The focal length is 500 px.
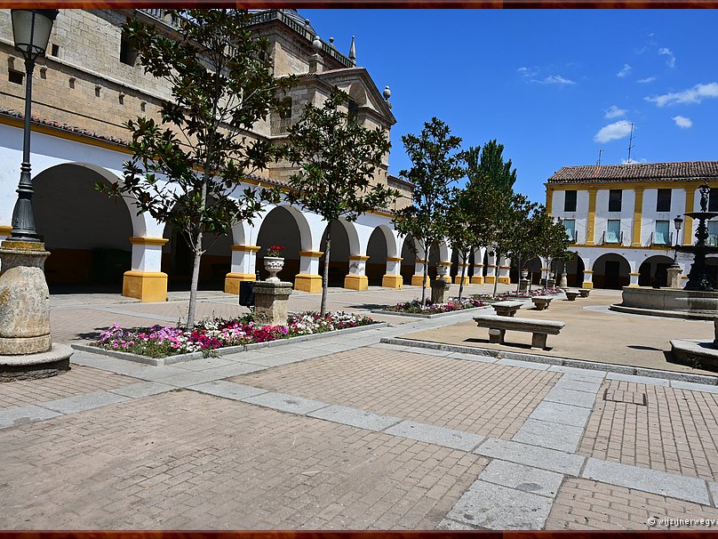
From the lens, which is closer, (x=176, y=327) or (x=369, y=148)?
(x=176, y=327)

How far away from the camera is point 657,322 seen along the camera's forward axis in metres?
16.0

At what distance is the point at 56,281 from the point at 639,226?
149 ft

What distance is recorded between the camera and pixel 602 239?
46.3 metres

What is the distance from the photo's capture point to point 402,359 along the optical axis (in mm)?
8306

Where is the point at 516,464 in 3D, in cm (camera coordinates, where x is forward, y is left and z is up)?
(391, -125, -155)

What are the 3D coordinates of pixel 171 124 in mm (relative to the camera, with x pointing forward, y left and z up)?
(22768, 8490, 6604)

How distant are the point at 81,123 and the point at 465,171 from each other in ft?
48.7

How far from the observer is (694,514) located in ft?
10.4

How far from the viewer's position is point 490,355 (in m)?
8.78

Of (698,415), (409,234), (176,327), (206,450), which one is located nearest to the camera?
(206,450)

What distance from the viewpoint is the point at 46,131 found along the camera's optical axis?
12.8m

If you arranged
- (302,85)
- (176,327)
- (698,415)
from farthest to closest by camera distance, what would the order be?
(302,85), (176,327), (698,415)

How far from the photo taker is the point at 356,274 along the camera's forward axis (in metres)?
25.6

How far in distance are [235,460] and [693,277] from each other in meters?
21.0

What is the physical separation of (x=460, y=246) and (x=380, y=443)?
1348 centimetres

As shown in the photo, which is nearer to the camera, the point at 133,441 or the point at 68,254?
the point at 133,441

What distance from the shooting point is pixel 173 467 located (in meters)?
3.63

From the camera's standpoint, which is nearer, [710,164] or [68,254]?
[68,254]

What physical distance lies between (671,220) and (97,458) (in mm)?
49952

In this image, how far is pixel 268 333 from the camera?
9.23m

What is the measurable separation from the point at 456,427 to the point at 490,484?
1264mm

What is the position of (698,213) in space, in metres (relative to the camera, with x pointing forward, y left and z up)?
(18.26, -12.65, 2.07)
